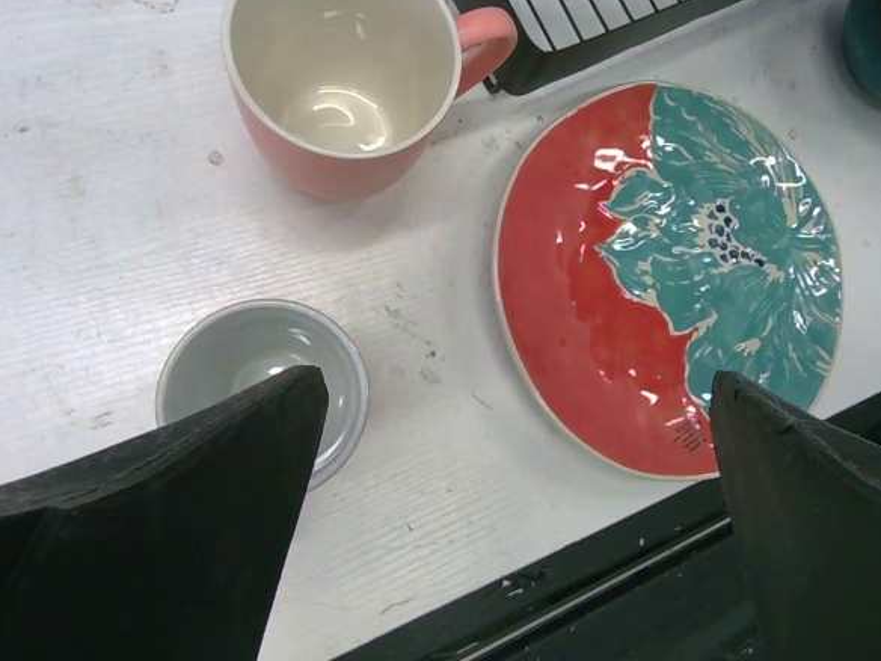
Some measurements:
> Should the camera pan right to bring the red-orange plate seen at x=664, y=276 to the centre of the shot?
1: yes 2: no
1
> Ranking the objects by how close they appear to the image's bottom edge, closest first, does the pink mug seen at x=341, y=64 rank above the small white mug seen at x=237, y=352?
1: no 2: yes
1
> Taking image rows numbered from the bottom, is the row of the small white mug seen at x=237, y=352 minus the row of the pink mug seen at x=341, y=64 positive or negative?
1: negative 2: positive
1
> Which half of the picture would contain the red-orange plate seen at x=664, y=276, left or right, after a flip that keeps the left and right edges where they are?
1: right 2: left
1
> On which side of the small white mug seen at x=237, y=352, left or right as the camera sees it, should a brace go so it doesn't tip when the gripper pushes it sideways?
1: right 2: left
2
